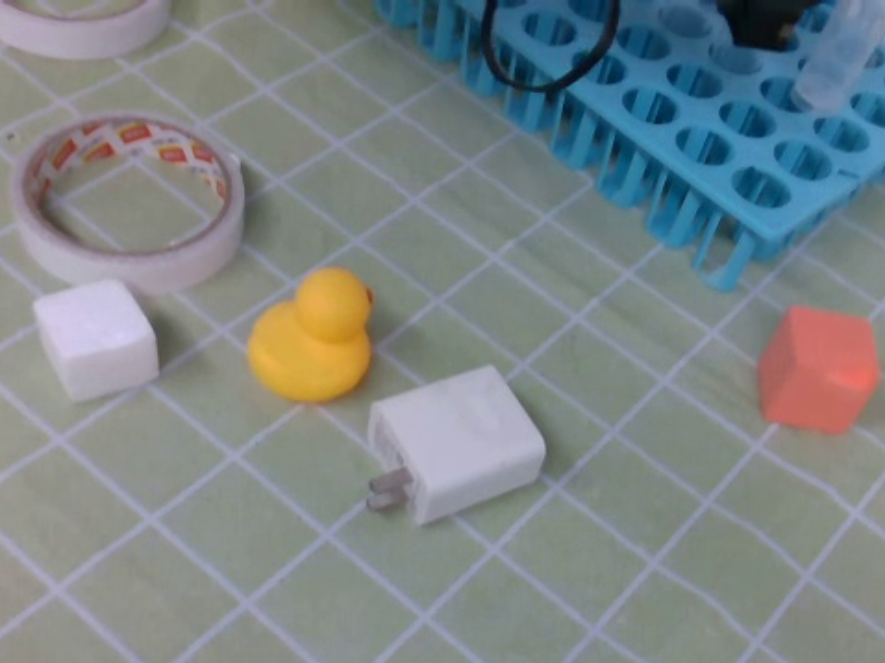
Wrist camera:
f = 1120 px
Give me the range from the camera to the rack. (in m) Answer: 0.508 meters
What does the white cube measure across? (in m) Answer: 0.038 meters
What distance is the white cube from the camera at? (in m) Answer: 0.414 meters
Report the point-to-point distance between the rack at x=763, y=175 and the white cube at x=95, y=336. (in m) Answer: 0.298 meters
